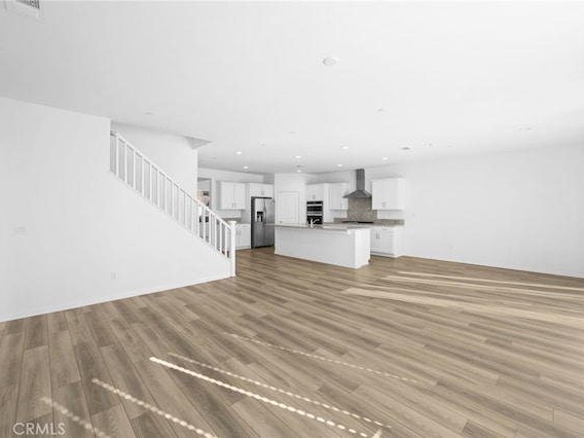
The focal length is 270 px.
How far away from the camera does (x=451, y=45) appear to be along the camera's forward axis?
92.1 inches

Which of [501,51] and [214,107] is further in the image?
[214,107]

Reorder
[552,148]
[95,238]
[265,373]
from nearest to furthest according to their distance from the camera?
1. [265,373]
2. [95,238]
3. [552,148]

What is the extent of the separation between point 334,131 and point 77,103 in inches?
151

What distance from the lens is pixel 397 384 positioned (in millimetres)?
2128

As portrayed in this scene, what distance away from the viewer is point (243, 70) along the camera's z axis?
2.70 metres

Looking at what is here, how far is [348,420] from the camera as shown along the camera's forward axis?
174 centimetres

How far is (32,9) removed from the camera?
6.04 ft

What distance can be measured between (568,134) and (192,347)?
715 cm

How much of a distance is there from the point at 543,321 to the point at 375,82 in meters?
3.57

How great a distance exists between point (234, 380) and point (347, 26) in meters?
2.90

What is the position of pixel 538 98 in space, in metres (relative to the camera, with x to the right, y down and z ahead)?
(3.08, -1.52, 3.49)

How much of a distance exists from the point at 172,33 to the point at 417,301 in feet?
14.5

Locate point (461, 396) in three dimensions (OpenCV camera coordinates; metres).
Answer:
(1.22, 1.29, 2.00)

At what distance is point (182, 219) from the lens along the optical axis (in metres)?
5.57

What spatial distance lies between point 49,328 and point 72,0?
3.27m

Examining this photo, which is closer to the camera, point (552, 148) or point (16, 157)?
point (16, 157)

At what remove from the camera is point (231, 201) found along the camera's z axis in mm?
9171

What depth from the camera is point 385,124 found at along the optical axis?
449cm

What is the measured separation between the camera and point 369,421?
174 cm

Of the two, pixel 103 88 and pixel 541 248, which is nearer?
pixel 103 88

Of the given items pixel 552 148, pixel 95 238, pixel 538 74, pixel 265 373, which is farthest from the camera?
pixel 552 148

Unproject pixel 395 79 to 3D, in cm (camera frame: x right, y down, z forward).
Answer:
(110, -150, 294)
